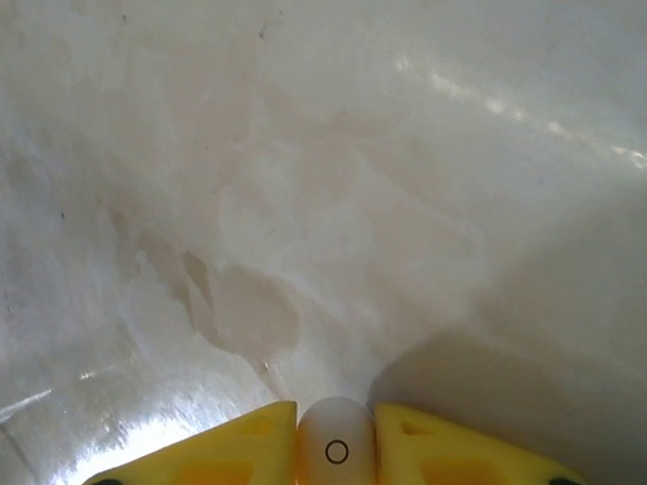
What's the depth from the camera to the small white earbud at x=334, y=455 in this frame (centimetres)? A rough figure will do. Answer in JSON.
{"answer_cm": 8}
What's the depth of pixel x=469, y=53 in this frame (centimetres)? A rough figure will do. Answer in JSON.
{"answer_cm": 7}
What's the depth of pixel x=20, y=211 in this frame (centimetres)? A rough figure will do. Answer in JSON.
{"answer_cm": 19}
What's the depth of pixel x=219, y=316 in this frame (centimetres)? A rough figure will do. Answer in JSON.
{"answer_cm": 12}
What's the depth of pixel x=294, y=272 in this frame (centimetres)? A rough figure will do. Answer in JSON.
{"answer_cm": 10}
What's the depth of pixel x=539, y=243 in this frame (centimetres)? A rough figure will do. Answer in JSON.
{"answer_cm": 7}
